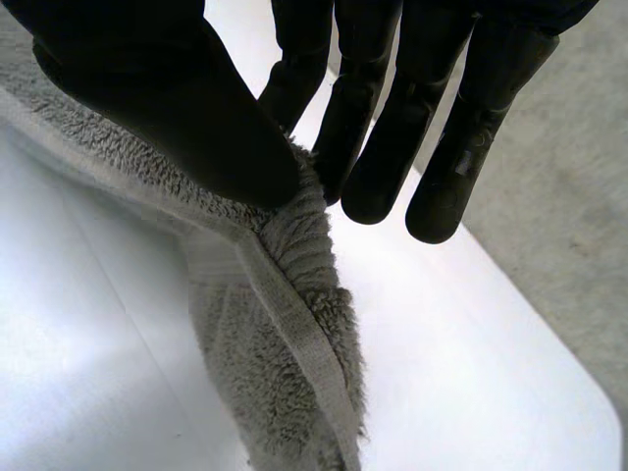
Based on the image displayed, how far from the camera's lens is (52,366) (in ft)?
0.729

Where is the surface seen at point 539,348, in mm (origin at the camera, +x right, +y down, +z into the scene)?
(324, 165, 544)

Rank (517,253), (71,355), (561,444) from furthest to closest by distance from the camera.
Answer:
1. (517,253)
2. (561,444)
3. (71,355)

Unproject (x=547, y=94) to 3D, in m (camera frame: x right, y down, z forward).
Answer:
(0.330, -0.192, 0.535)

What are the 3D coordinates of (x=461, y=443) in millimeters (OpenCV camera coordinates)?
(139, 194, 352)

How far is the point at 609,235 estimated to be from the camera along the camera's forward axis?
530 millimetres

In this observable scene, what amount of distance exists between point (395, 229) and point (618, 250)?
1.014 feet

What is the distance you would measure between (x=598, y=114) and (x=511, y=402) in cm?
38.7

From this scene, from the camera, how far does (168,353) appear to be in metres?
0.258

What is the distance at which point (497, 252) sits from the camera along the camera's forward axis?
0.629 metres

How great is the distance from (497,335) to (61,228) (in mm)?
500

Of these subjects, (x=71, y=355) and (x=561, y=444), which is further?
(x=561, y=444)

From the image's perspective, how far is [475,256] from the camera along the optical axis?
2.003ft

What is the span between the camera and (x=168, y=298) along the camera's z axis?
283 millimetres

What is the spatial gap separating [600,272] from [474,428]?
33.7 centimetres

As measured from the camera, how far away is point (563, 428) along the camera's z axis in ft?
1.509

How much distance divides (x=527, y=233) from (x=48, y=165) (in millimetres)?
618

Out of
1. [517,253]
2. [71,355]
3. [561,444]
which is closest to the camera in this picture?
[71,355]

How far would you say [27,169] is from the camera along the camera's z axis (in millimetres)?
288

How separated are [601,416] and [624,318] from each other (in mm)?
141

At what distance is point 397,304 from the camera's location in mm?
428

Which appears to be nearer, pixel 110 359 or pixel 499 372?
pixel 110 359

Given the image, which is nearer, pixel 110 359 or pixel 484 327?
pixel 110 359
